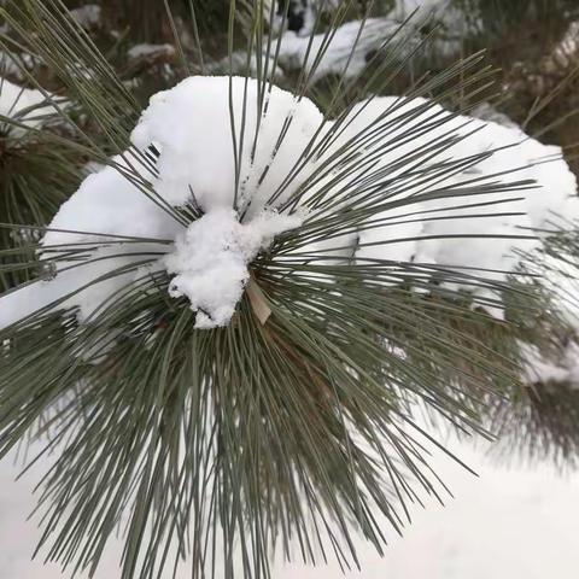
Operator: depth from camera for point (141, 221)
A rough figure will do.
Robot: The distance from the camera to point (141, 221) is 50 cm.
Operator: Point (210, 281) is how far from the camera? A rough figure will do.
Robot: The estimated depth of point (210, 281) from the camera is 48 cm.
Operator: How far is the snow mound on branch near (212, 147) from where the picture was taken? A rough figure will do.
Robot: Along the camera's viewing axis, the snow mound on branch near (212, 147) is 49 cm out.
